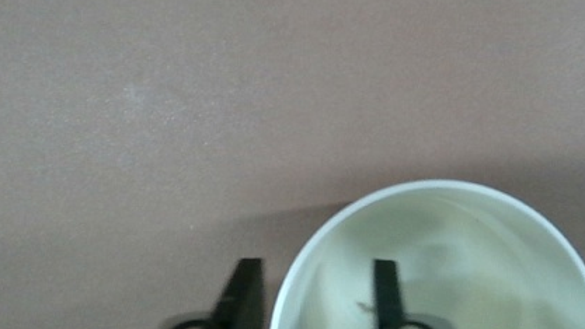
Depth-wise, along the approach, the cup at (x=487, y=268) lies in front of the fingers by 2.1 centimeters.
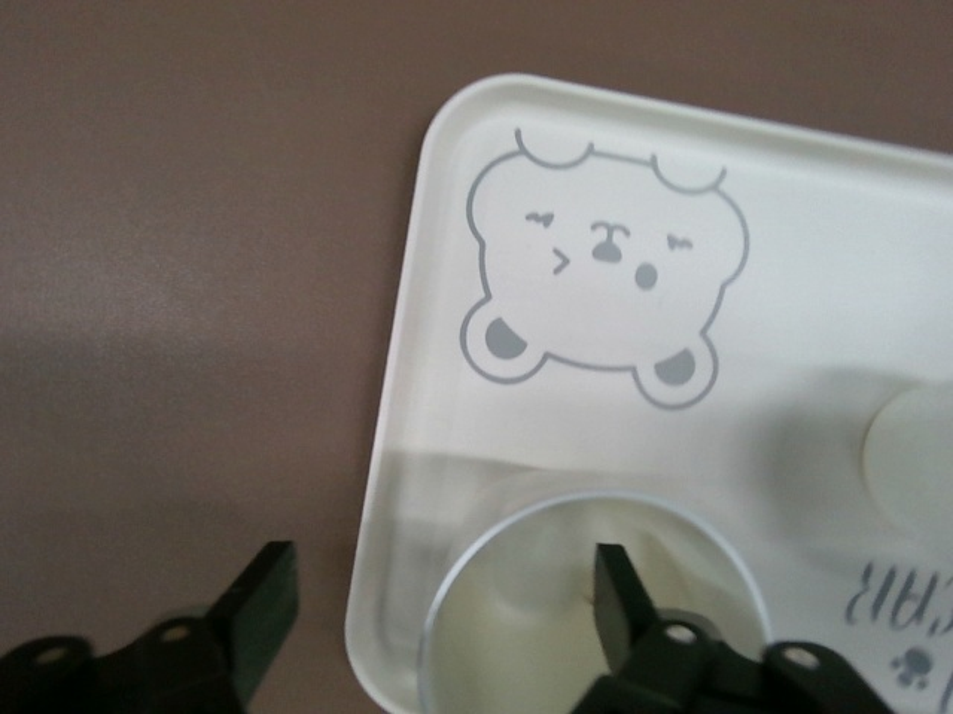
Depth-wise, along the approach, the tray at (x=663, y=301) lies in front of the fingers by 5.2 centimeters.
